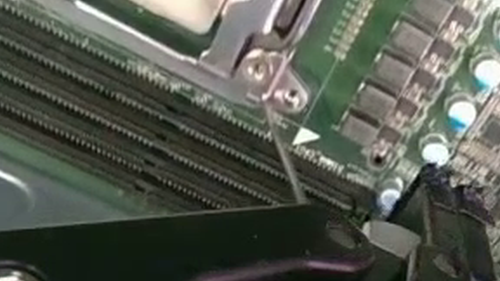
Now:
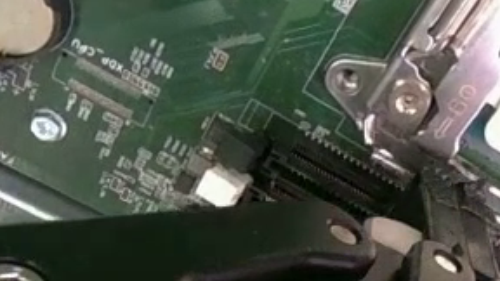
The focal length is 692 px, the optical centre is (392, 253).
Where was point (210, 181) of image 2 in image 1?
out of view
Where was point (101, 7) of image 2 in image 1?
out of view
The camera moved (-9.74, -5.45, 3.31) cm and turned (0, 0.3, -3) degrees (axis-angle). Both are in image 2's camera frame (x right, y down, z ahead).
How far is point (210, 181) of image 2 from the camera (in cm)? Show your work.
Same point in image 1: out of view, so can't triangulate
Estimated depth ~ 14.1 cm
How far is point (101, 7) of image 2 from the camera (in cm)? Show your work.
Same point in image 1: out of view, so can't triangulate
Estimated depth ~ 14.0 cm
